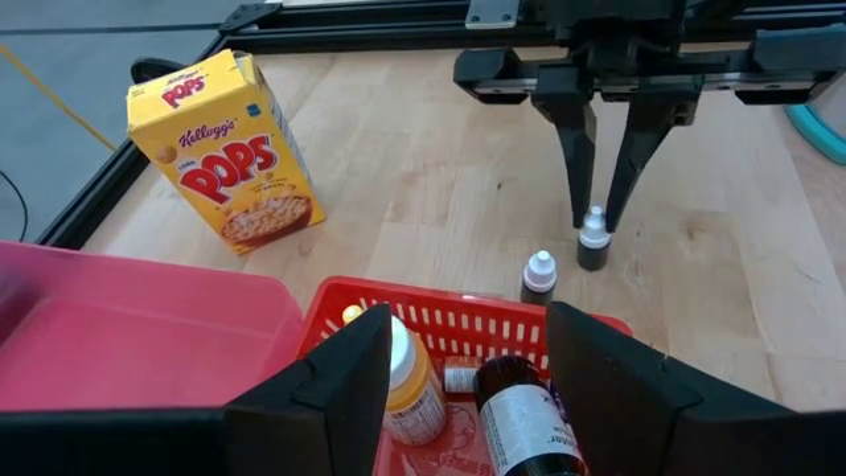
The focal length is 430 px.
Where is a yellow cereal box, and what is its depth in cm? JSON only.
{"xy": [209, 131], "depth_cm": 23.9}
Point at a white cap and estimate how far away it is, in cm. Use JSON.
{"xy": [538, 273], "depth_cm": 22.9}
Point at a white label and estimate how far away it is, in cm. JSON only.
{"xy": [526, 430], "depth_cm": 17.2}
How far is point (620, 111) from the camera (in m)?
0.347
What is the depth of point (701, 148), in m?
0.311
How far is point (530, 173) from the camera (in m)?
0.322
